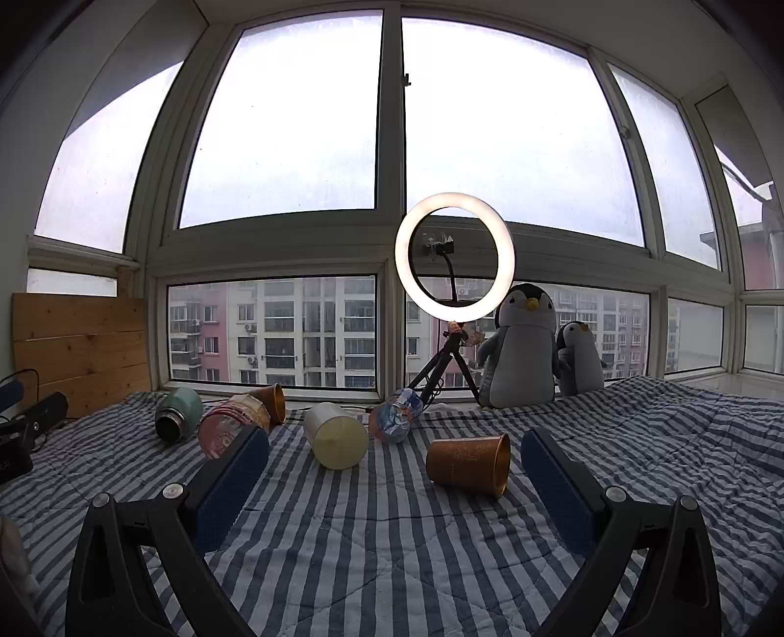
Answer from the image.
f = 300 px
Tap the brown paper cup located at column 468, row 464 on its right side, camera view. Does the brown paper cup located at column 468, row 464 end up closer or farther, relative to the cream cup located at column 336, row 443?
Closer.
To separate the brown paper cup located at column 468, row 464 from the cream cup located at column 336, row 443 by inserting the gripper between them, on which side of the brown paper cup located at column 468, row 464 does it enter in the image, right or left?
Left.
